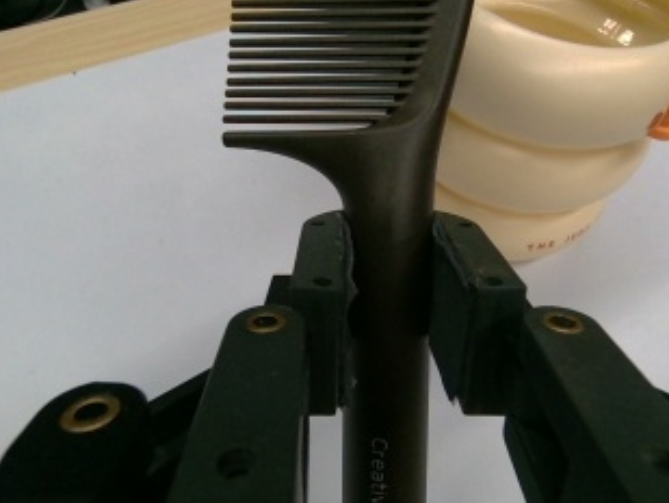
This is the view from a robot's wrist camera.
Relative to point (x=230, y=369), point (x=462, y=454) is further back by 9.5 cm.
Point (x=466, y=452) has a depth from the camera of 15.8 cm.
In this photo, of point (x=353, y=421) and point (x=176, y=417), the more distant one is point (x=353, y=421).
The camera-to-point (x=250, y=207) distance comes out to 21.4 cm.
